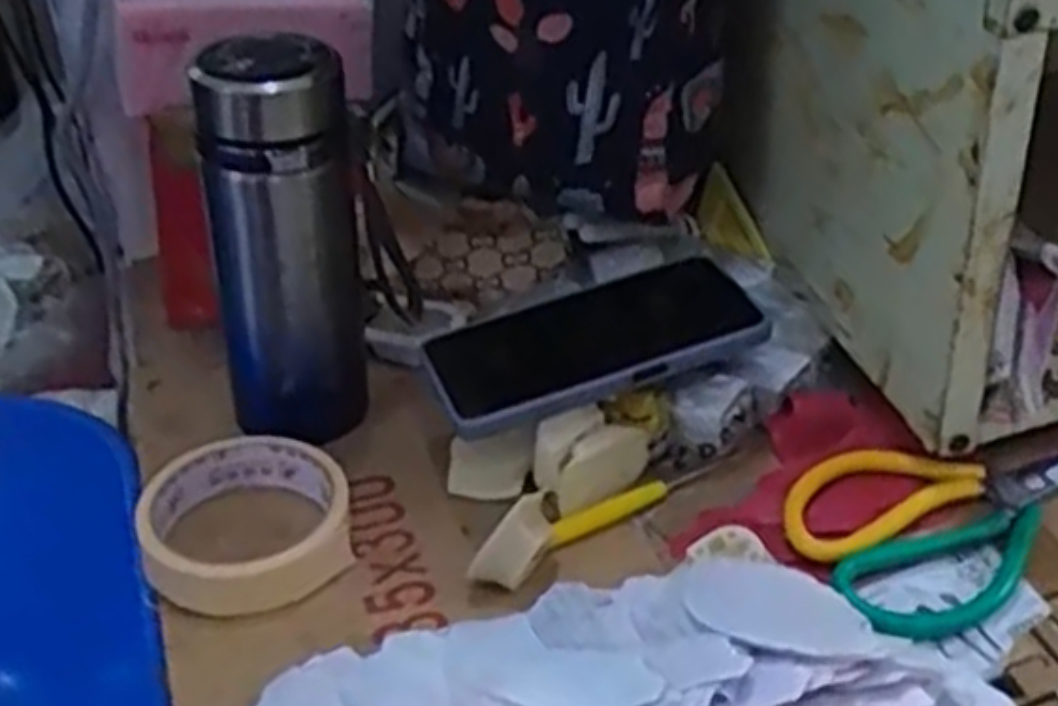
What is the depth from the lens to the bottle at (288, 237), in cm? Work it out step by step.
Opposite edges: (260, 35), (309, 442)
Real size across the line of sight ~ 20.4 cm
Size in pixels = sqrt((309 - 260)**2 + (442 - 35)**2) = 410 px
Focal length ~ 1260 px
Distance = focal length * real size / size in pixels = 1260 * 20.4 / 410 = 62.7 cm
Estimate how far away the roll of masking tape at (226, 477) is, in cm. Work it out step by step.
Opposite edges: (133, 523), (349, 523)
Real size across the line of sight ~ 10.0 cm
Size in pixels = 349 - 133 = 216 px
Distance = focal length * real size / size in pixels = 1260 * 10.0 / 216 = 58.3 cm
